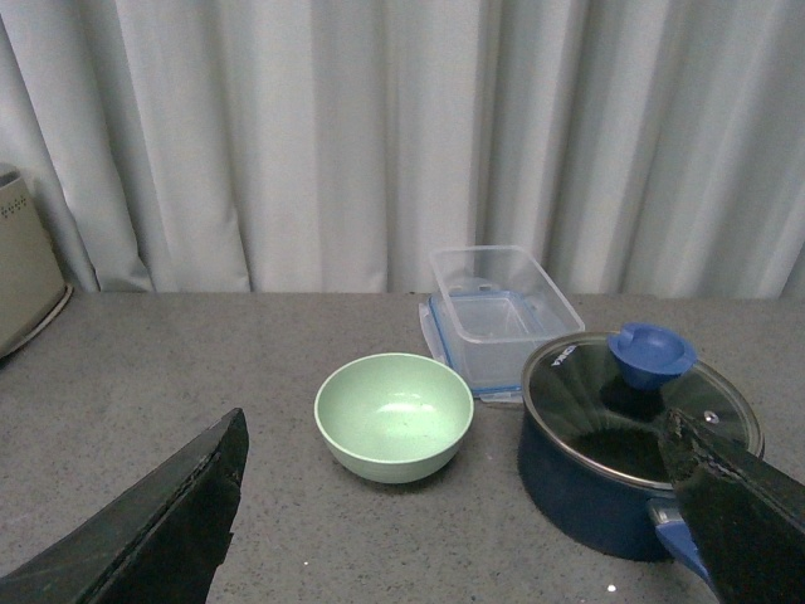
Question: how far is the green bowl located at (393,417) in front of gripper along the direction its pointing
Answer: Something like 11.5 inches.

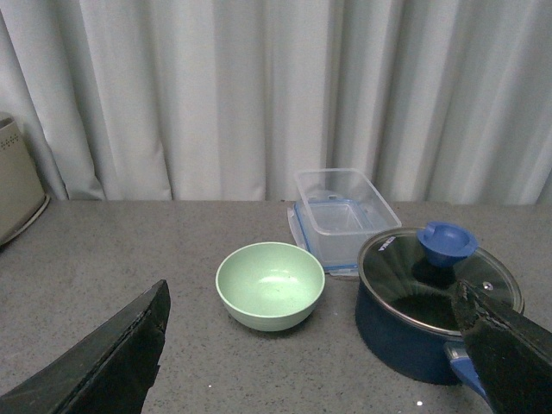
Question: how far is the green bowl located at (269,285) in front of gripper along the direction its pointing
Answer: Something like 11.5 inches.

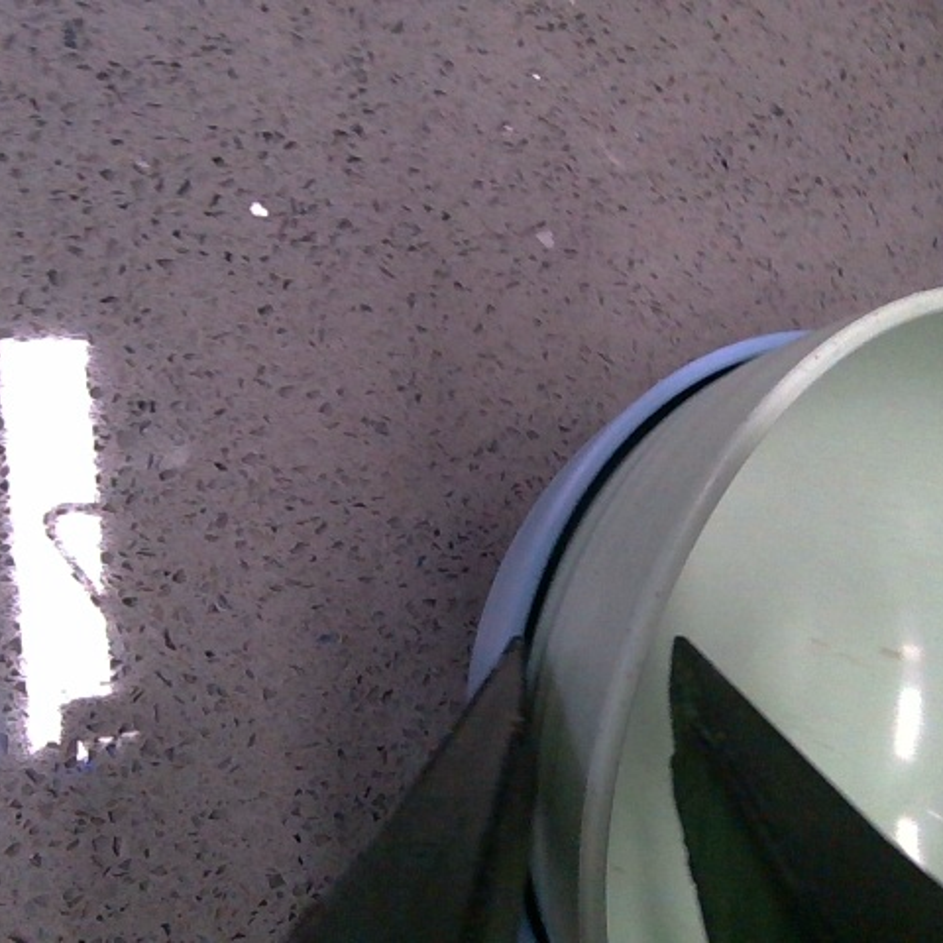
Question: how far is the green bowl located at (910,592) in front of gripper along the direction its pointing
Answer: Something like 2.3 inches.

